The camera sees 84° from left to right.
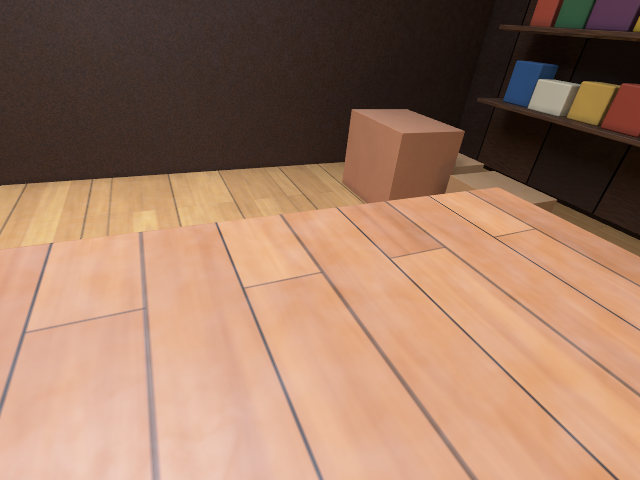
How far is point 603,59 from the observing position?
2351 millimetres

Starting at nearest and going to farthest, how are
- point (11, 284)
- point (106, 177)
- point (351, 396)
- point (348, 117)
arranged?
point (351, 396) < point (11, 284) < point (106, 177) < point (348, 117)

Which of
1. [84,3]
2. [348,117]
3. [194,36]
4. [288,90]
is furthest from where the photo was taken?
[348,117]

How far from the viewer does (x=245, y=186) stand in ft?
8.274

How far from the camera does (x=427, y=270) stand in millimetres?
416

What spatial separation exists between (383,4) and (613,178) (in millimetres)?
2032

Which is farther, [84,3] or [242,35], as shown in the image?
[242,35]

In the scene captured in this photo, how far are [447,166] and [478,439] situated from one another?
7.394ft

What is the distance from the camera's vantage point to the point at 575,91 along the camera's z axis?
7.506 feet

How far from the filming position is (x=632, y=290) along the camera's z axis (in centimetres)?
41.9

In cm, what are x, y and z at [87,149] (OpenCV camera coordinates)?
(-151.3, -58.9, 229.4)

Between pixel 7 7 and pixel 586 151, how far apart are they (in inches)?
143.19

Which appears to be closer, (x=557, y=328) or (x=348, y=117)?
(x=557, y=328)

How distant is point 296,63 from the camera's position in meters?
2.564

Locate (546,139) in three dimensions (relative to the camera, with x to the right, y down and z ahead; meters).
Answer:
(1.776, -0.788, 2.764)

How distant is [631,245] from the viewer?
7.488 feet

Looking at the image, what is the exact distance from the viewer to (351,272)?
39.9 centimetres

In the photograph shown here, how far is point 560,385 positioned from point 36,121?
9.043 ft

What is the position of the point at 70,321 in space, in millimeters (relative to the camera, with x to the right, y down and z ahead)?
(-214, 70, 302)

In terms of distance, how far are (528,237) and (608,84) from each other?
2.398 meters

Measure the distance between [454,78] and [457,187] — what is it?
1.626 meters

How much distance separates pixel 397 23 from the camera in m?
2.726
